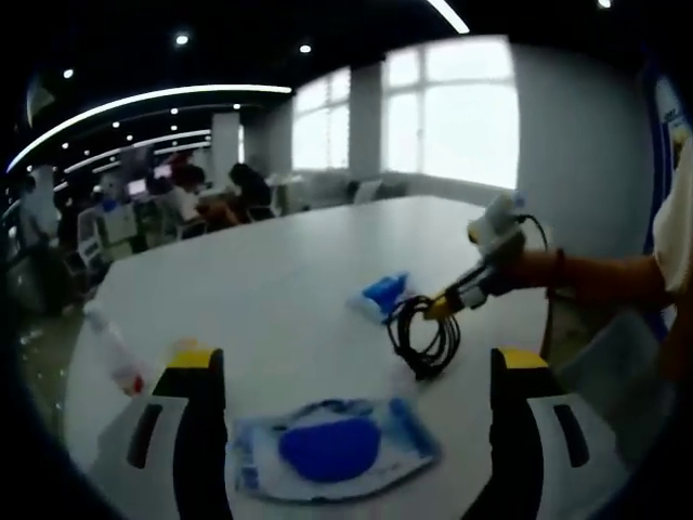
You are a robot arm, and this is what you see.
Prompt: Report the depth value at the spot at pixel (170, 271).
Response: About 55.1 centimeters

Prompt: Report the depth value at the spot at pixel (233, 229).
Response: About 97.1 centimeters

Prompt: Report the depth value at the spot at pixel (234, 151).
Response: About 470.7 centimeters

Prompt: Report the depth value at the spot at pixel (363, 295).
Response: About 42.6 centimeters

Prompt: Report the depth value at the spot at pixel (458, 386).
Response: About 26.1 centimeters

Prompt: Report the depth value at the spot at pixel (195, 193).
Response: About 186.7 centimeters

